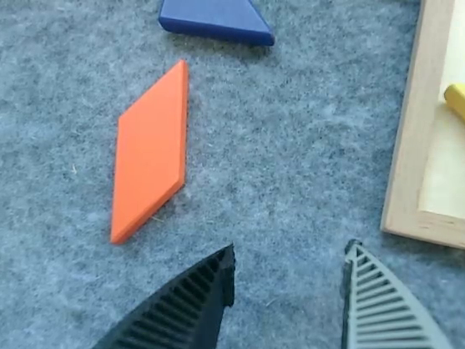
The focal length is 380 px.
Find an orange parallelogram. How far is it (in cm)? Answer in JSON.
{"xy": [149, 150], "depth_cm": 14.0}
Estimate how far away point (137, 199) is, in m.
0.14
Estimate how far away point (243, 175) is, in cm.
14.3
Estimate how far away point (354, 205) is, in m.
0.14
